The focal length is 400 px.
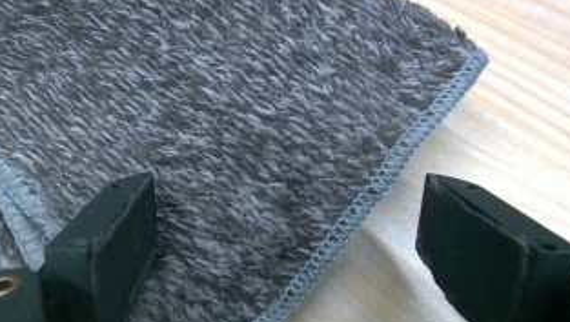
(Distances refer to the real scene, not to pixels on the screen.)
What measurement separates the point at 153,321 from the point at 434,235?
6.1 cm

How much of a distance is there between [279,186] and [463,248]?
0.139ft

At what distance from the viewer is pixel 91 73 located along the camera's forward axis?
0.367 feet

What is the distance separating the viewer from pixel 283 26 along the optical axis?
11.3cm

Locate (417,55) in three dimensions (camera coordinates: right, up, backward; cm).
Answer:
(3.4, 2.7, -10.7)

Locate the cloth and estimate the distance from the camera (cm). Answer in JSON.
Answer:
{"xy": [213, 91], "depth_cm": 10.8}

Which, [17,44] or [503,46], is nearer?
[17,44]

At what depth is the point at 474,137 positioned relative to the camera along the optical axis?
0.138 metres

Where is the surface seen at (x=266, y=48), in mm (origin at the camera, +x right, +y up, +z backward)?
(-5, 32, -112)

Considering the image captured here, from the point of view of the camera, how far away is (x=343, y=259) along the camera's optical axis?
0.375ft

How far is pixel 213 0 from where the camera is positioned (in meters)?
0.119

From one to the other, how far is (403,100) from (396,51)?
1.5cm

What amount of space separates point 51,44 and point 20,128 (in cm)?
3.0

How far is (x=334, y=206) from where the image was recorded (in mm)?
96

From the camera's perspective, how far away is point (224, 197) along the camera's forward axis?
98mm

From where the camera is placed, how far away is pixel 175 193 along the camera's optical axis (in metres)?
0.097

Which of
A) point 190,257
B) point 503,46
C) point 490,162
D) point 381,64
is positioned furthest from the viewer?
point 503,46

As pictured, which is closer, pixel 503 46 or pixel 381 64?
pixel 381 64
